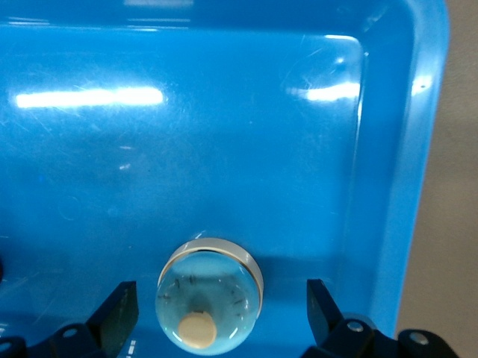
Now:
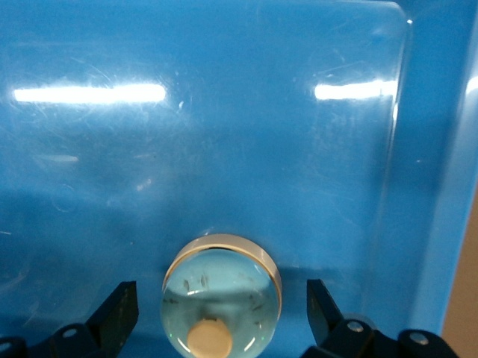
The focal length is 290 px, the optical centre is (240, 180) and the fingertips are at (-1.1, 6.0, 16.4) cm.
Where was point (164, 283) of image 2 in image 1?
[159, 282]
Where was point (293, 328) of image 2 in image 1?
[275, 319]
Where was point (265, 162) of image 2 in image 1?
[249, 168]
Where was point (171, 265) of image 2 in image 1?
[165, 265]
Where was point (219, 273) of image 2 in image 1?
[206, 272]
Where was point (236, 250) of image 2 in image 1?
[221, 252]
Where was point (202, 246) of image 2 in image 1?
[191, 249]
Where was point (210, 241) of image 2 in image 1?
[199, 244]
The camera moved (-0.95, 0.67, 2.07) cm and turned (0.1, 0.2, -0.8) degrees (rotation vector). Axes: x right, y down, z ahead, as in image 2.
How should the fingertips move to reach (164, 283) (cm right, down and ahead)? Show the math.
In image 1: (159, 282)
Lens distortion: small
Without the rotation = (159, 282) rotated by (-0.1, -0.2, 0.8) degrees = (156, 282)
Disparity in x = 156 - 164 = -8 px, too small to triangulate
Depth ≈ 14.9 cm
Right of the camera = (x - centre x) · depth / focal length = (164 - 240) · 14.9 / 290 = -3.9 cm
Down from the camera = (y - centre y) · depth / focal length = (283 - 180) · 14.9 / 290 = 5.3 cm
From the fingertips = (right, down, depth) - fingertips = (-3.9, 5.3, 14.9) - (-1.1, 6.0, 16.4) = (-2.8, -0.7, -1.5) cm
Between the fingers? maybe
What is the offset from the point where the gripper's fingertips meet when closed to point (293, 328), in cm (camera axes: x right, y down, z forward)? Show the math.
In image 1: (275, 319)
Lens distortion: small
Without the rotation = (275, 319) rotated by (-0.1, -0.2, 0.8) degrees = (272, 320)
Disparity in x = 272 - 293 = -21 px
Pixels from centre = 272 - 240 = 32 px
Depth = (focal length · move right - pixels from centre · move ahead) / disparity = (290 · (-0.95) - 32 · 2.07) / (-21) = (-275.5 - 66.24) / (-21) = -341.74 / (-21) = 16.3 cm
Right of the camera = (x - centre x) · depth / focal length = (293 - 240) · 16.3 / 290 = 3.0 cm
Down from the camera = (y - centre y) · depth / focal length = (328 - 180) · 16.3 / 290 = 8.3 cm
From the fingertips = (right, down, depth) - fingertips = (3.0, 8.3, 16.3) - (-1.1, 6.0, 16.4) = (4.1, 2.3, -0.1) cm
Between the fingers? no
